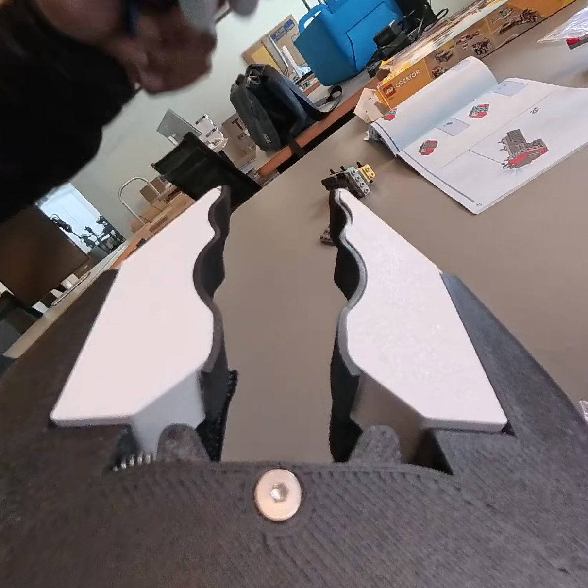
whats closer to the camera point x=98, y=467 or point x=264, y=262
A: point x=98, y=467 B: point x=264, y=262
A: point x=98, y=467
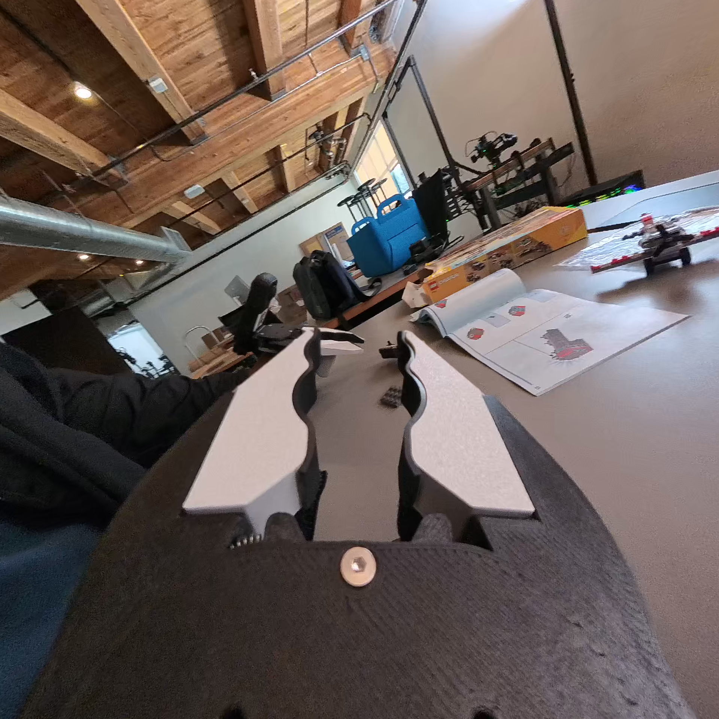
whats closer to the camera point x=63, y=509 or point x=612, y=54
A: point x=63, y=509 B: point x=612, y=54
A: point x=63, y=509
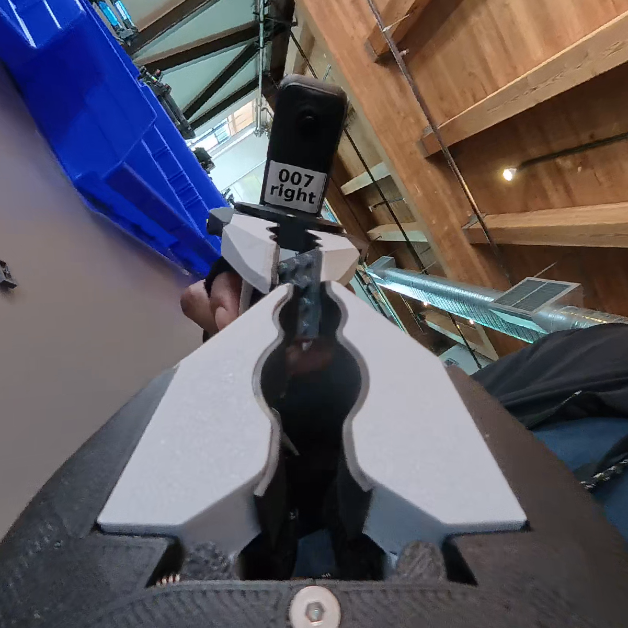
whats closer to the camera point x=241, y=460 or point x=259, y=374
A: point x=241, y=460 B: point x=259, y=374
A: point x=241, y=460
